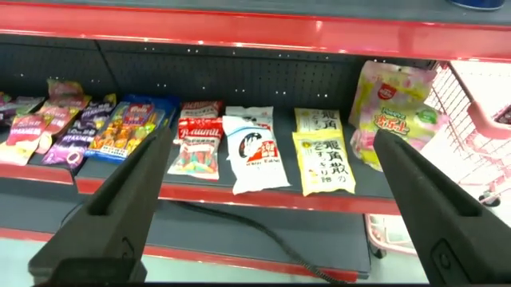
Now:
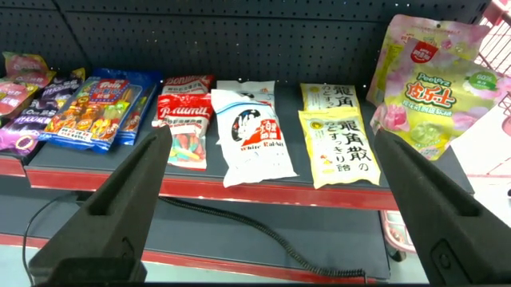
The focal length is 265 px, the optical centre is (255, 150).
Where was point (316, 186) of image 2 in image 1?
[304, 194]
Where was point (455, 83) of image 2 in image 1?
[408, 116]
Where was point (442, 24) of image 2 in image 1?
[403, 68]
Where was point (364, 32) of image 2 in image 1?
[344, 69]
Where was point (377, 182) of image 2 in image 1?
[352, 191]
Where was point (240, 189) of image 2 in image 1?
[246, 196]
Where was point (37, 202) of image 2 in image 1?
[66, 204]
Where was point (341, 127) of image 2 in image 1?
[326, 146]
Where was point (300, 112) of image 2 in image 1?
[294, 134]
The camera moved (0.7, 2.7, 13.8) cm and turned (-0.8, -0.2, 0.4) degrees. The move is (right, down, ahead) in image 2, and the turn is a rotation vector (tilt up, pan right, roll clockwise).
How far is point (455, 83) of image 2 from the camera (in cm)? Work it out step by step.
Match in image 1: (408, 116)
Lens distortion: small
Without the rotation = (408, 116) rotated by (0.8, 0.2, -0.4) degrees = (409, 111)
Parallax in x = 409 - 455 = -46 px
Pixels from centre = 409 - 255 = 154 px
Depth = (focal length * move right - pixels from centre * move ahead) / parallax = (265 * 0.7 - 154 * 13.8) / (-46) = (185.5 - 2125.2) / (-46) = -1939.7 / (-46) = 42.2 cm
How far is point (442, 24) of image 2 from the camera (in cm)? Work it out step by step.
Match in image 1: (403, 68)
Lens distortion: small
Without the rotation = (403, 68) rotated by (0.8, 0.2, -0.4) degrees = (404, 63)
Parallax in y = 63 - 24 = 39 px
Pixels from centre = 63 - 150 = -87 px
Depth = (focal length * move down - pixels from centre * move ahead) / parallax = (265 * 2.7 - (-87) * 13.8) / 39 = (715.5 - (-1200.6)) / 39 = 1916.1 / 39 = 49.1 cm
